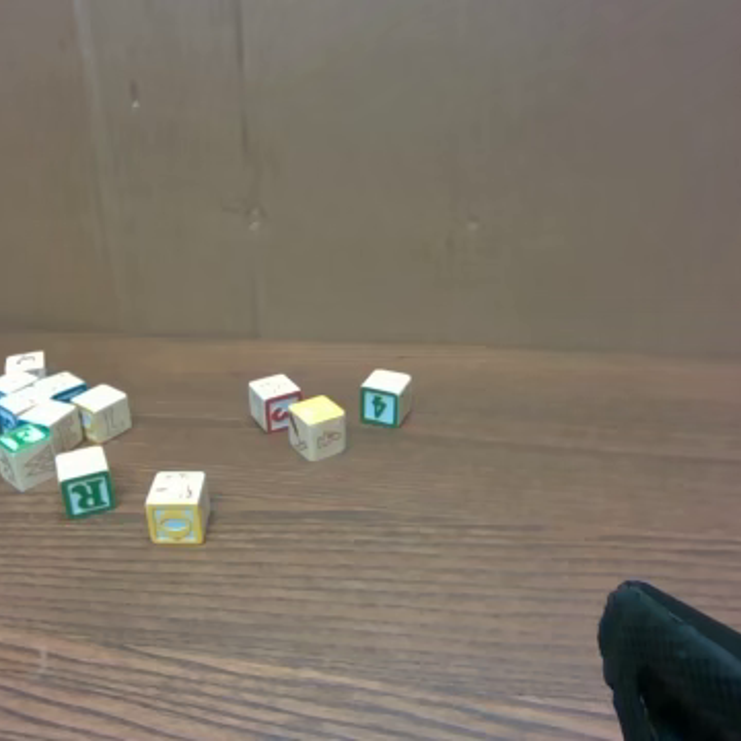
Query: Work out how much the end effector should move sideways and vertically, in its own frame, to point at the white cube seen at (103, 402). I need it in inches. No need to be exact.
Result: Left: 5in and down: 6in
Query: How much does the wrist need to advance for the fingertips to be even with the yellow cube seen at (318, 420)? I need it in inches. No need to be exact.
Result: Around 12in
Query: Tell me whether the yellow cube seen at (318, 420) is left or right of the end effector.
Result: Right
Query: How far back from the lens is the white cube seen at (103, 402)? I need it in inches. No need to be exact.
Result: Around 19in
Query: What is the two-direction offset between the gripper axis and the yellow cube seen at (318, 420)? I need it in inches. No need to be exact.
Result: Right: 1in and down: 6in
